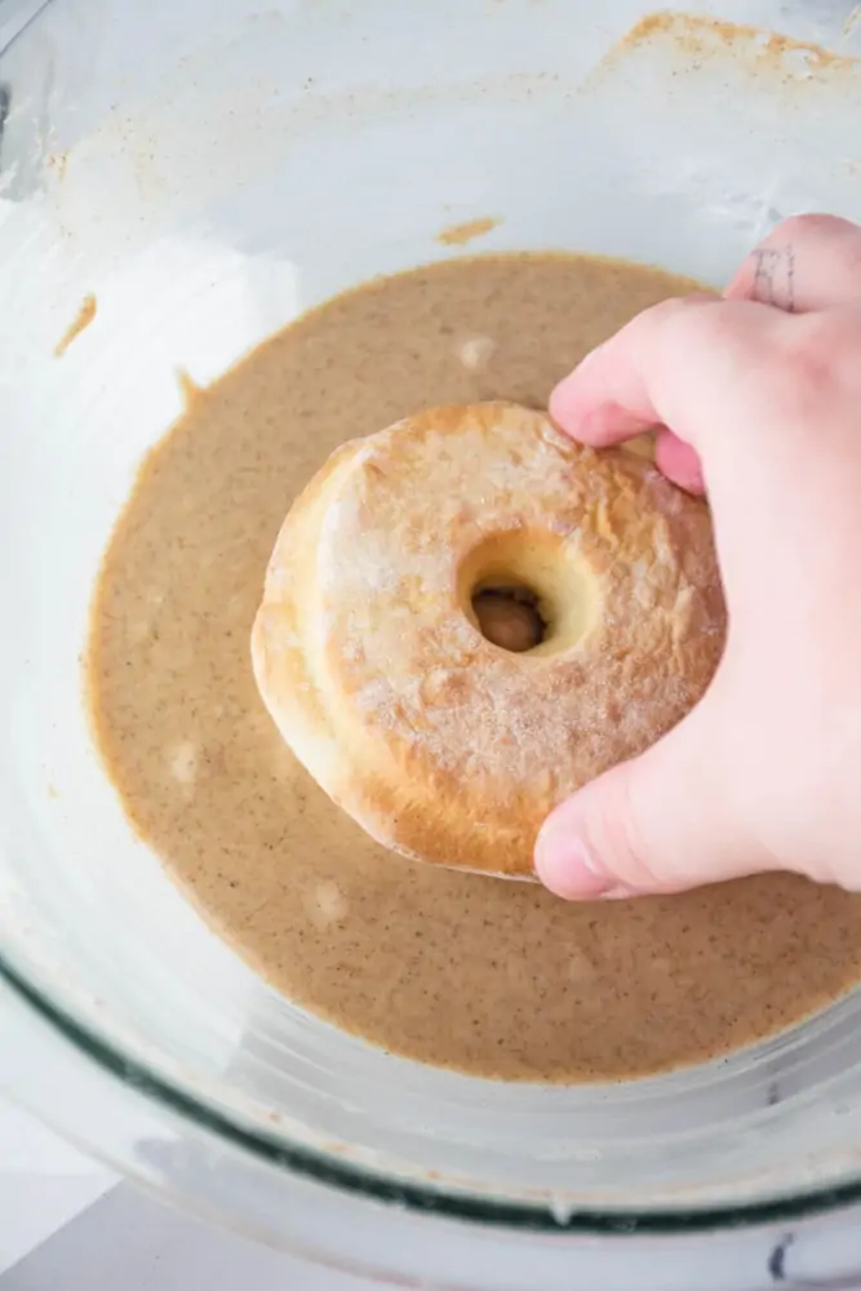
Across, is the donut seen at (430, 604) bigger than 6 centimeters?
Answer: Yes
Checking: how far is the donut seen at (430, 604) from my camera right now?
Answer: 34.4 centimeters
